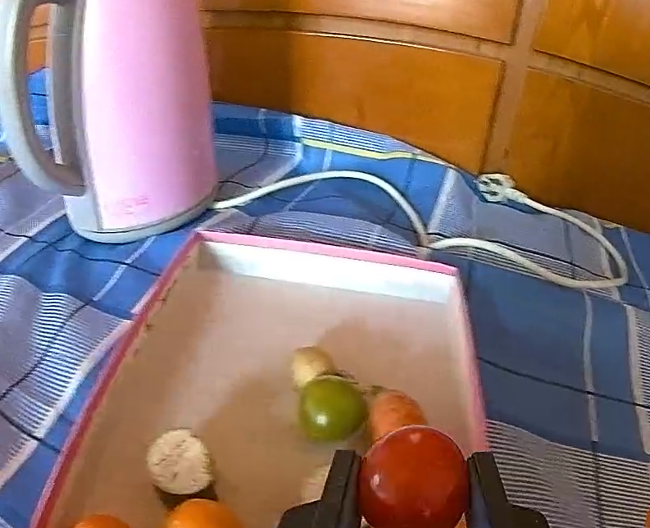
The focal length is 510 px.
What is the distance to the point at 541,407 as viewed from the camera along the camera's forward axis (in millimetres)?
278

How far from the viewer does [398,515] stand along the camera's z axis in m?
0.097

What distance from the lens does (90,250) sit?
0.390m

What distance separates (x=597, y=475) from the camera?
9.23 inches

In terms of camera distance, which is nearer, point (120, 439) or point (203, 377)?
point (120, 439)

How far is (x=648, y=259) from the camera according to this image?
433 mm

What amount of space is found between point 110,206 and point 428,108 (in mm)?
325

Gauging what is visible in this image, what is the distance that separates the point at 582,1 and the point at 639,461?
416 mm

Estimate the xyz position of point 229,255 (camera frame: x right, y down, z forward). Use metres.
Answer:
(-0.068, -0.007, 0.355)

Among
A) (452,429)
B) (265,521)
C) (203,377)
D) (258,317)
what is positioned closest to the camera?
(265,521)

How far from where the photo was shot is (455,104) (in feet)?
1.625

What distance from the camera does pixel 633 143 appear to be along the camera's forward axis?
45.0cm

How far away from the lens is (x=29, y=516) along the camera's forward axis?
0.631ft

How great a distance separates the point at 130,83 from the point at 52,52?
0.227 feet

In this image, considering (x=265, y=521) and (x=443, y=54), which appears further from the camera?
(x=443, y=54)

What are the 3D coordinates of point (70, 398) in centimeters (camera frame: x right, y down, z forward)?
(-15.1, 7.1, 25.9)

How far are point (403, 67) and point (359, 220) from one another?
0.199 m

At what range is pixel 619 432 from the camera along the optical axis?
0.262m

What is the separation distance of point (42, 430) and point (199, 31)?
12.25 inches

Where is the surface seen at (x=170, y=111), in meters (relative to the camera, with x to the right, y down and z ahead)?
(-0.122, -0.119, 0.368)

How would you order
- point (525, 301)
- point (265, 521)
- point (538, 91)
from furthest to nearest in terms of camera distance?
point (538, 91), point (525, 301), point (265, 521)

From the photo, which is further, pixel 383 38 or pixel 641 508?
pixel 383 38

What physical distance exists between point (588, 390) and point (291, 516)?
27.3 centimetres
